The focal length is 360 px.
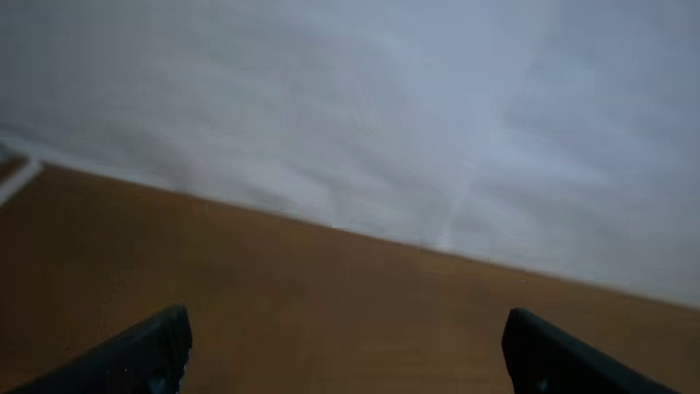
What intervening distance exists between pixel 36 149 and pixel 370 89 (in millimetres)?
644

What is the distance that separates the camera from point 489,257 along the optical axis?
0.76 metres

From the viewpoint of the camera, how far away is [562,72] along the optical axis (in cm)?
56.5

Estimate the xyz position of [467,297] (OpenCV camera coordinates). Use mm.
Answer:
(229, 181, 645)

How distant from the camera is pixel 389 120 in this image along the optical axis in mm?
620

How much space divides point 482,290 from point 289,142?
458 mm

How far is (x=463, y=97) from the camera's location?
0.59 m

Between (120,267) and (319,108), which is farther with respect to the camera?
(319,108)

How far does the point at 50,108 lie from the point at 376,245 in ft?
2.14

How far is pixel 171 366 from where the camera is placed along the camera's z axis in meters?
0.09

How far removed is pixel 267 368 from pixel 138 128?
19.14 inches

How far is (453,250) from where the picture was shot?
75.4 centimetres

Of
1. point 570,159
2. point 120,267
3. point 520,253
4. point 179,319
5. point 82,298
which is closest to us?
point 179,319

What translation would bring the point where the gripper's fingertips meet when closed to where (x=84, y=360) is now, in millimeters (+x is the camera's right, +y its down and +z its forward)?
(-51, -4, -28)

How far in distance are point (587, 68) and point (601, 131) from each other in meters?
0.12

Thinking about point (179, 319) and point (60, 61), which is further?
point (60, 61)

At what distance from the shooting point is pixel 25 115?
2.100ft

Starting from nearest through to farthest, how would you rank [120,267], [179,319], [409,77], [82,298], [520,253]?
[179,319] → [82,298] → [120,267] → [409,77] → [520,253]

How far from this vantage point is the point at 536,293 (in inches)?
27.78

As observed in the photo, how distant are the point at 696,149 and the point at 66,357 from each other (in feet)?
3.23

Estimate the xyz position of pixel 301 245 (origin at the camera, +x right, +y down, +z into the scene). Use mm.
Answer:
(-75, 88, 656)

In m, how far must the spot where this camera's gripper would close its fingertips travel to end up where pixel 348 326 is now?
0.45

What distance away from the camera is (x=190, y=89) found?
604 mm

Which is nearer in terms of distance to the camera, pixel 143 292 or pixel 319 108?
pixel 143 292

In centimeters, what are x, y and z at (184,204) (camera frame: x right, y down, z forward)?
(-30.3, 1.2, 67.9)

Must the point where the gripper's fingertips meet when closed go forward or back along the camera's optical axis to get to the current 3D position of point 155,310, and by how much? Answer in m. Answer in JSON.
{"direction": "forward", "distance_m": 0.368}

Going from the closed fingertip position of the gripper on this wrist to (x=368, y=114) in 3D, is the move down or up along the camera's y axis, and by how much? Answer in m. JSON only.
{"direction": "up", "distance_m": 0.181}
